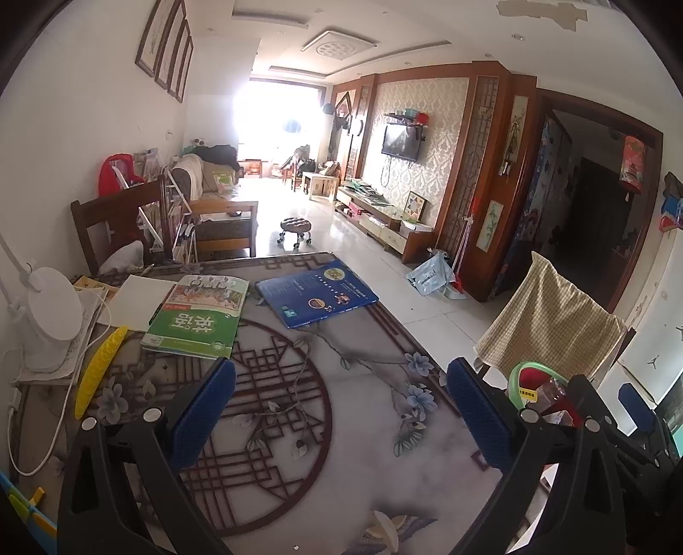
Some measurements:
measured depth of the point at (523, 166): 1.7 m.
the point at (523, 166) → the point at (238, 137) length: 3.5 m.
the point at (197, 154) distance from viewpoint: 2.6 m.
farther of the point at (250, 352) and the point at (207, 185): The point at (207, 185).
